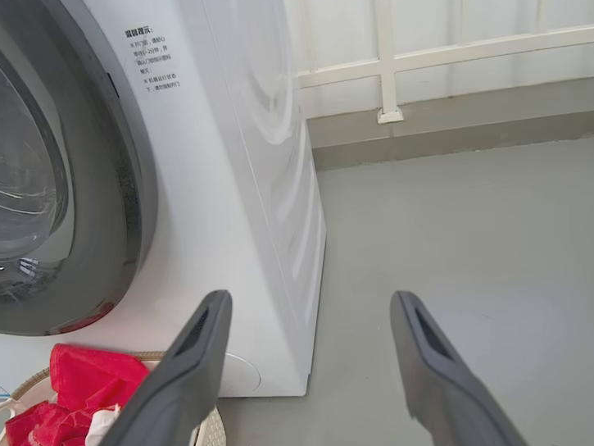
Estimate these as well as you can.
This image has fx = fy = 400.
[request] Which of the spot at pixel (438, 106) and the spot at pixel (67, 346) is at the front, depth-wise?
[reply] spot at pixel (67, 346)
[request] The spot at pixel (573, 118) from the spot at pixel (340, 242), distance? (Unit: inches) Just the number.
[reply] 29.8
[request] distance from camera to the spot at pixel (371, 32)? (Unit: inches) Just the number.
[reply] 50.0
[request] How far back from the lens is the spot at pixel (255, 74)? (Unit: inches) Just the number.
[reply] 19.6
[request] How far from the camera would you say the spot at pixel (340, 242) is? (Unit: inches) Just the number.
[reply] 37.3
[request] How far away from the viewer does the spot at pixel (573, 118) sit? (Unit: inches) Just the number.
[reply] 44.1
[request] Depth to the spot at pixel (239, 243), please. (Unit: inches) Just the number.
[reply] 16.9
